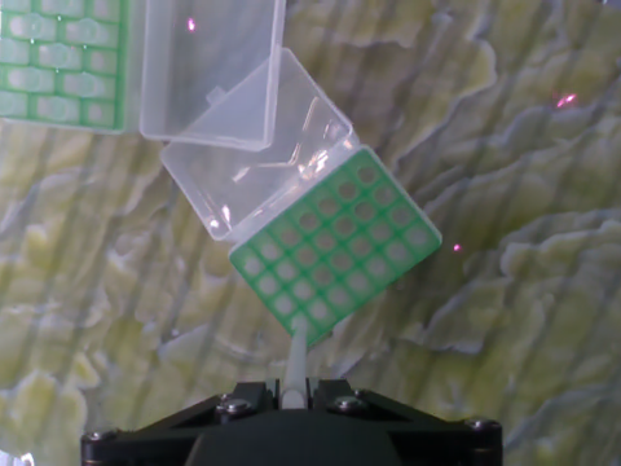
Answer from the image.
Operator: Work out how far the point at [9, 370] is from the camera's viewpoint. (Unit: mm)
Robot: Depth: 567 mm.
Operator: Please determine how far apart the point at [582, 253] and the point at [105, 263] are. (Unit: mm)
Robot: My estimate is 434 mm.
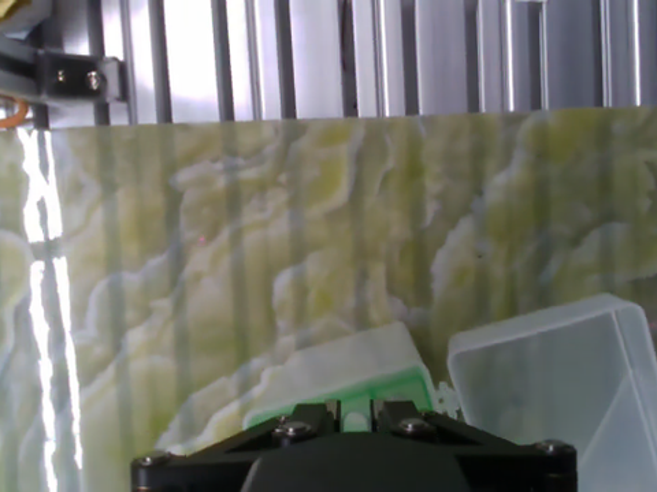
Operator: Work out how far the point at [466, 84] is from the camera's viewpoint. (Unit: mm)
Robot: Depth: 391 mm.
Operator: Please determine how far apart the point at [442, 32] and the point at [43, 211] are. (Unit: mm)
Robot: My estimate is 282 mm.
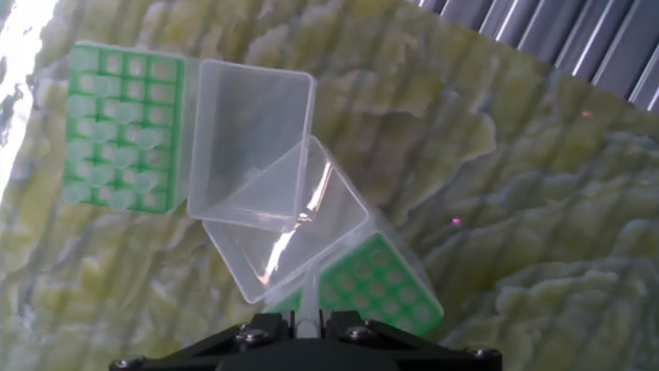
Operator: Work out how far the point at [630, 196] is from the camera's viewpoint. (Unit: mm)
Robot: Depth: 542 mm.
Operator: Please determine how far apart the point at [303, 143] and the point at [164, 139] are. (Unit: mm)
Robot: My estimate is 107 mm.
